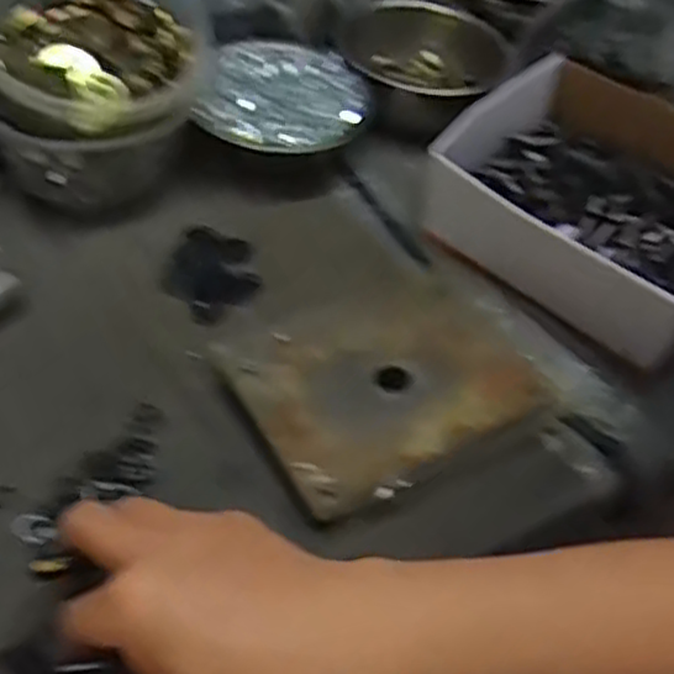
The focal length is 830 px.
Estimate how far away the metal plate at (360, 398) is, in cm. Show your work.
Edge pixels: (263, 441), (497, 324)
True size ≈ 14.4 cm
Apparent size = √((497 - 263)² + (441 - 324)²) = 262 px
Depth = focal length · true size / apparent size = 830 · 14.4 / 262 = 45.6 cm
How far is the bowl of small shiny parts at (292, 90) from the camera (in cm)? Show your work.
Edge pixels: (214, 74), (370, 114)
True size ≈ 11.2 cm
Apparent size = √((370 - 214)² + (114 - 74)²) = 161 px
Depth = focal length · true size / apparent size = 830 · 11.2 / 161 = 57.7 cm
